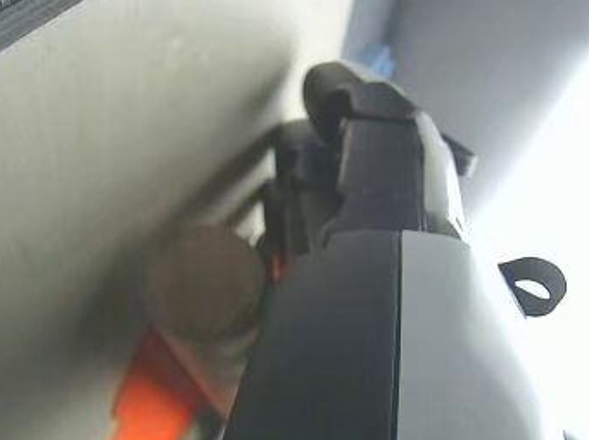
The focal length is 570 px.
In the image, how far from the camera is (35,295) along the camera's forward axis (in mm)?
103

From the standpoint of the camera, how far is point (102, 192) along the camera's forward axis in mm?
110

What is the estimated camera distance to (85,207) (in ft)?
0.35

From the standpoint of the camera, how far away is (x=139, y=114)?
11.2 centimetres

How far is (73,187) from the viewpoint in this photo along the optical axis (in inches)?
3.99

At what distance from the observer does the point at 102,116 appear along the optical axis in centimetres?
10.2

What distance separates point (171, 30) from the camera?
0.11m
